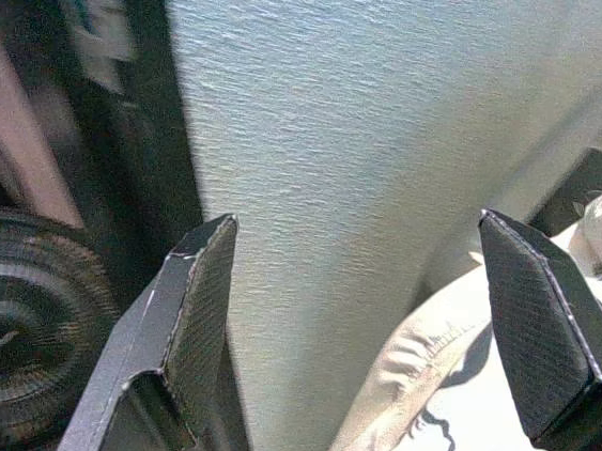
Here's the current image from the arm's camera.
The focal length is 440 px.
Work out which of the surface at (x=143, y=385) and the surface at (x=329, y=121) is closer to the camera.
The surface at (x=143, y=385).
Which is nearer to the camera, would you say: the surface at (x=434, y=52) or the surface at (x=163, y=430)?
The surface at (x=163, y=430).
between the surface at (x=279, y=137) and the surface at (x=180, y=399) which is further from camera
The surface at (x=279, y=137).
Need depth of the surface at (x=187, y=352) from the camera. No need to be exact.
Roughly 7 cm.
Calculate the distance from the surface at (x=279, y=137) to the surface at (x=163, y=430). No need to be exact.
Roughly 20 cm.
